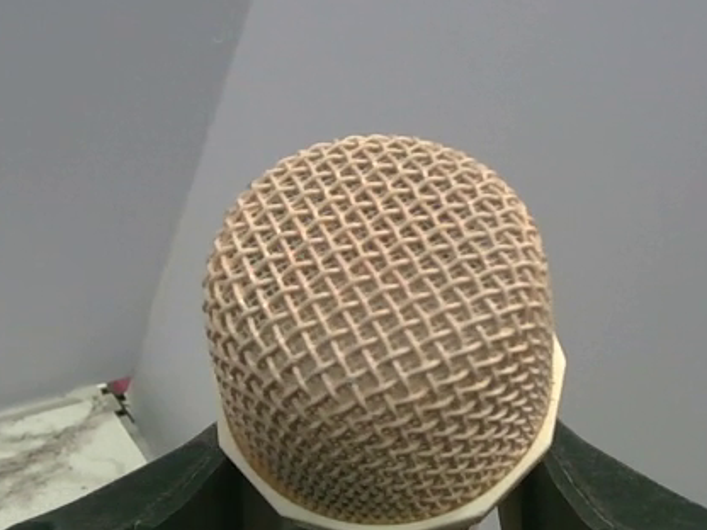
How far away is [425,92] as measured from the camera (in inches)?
15.75

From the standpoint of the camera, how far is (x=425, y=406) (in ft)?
0.247

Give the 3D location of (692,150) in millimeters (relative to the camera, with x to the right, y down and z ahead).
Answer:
(158, -54, 301)

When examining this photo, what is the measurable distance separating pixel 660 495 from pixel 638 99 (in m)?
0.279

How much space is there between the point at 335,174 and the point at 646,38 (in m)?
0.282

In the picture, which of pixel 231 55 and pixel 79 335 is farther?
pixel 79 335

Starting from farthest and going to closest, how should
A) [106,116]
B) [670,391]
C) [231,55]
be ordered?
[231,55] → [106,116] → [670,391]

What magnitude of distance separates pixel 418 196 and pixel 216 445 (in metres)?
0.053

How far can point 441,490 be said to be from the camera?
82 millimetres

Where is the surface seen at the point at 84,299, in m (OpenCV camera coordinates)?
(-0.219, 0.030, 0.567)

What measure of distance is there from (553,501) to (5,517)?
524 mm

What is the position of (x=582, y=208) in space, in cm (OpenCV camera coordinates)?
(11.9, -3.0, 34.0)

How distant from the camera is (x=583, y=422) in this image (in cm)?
34.9

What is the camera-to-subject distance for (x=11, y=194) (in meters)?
0.467

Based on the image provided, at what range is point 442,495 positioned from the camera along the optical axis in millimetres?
83

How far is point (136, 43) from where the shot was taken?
459 millimetres

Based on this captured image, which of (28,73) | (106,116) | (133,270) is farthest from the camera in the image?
(133,270)

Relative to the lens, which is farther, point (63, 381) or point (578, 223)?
point (63, 381)

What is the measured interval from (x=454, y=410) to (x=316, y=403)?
0.016 meters

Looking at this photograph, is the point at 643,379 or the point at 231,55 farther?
the point at 231,55

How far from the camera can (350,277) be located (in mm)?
79

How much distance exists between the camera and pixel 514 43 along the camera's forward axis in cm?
35.9
